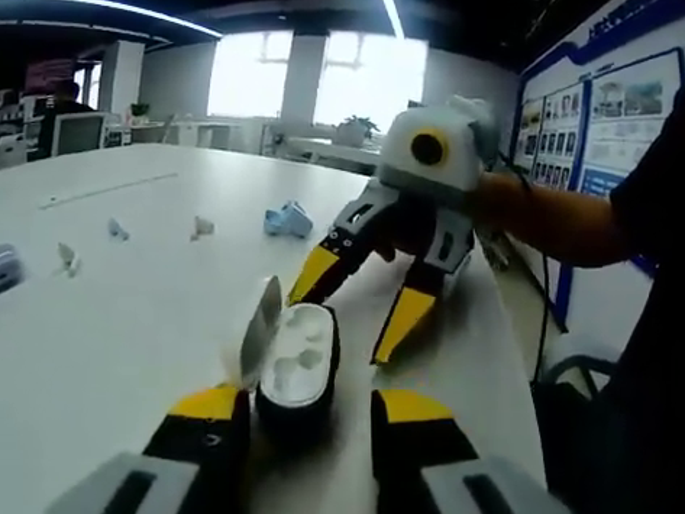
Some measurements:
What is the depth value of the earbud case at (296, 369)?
102 millimeters or so.
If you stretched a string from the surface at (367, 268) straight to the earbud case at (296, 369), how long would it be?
Somewhere around 198 millimeters.
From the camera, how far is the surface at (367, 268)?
Maybe 294 millimeters.
